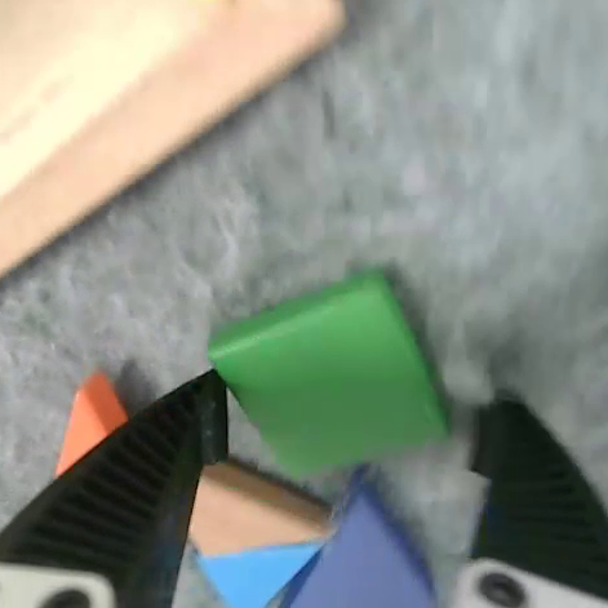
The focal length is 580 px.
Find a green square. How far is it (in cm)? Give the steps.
Location: (327, 369)
Edge pixels: (245, 413), (418, 349)
Size in pixels = √((418 - 245)² + (413 - 349)²) = 184 px
Actual size ≈ 3.6 cm
Distance from the camera = focal length · actual size / size in pixels = 580 · 3.6 / 184 = 11.3 cm
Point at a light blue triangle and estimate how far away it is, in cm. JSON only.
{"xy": [249, 576], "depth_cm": 14.5}
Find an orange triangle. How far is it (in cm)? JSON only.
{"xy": [97, 413], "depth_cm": 11.8}
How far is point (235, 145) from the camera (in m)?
0.10
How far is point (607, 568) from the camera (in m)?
0.08
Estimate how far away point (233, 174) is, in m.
0.10
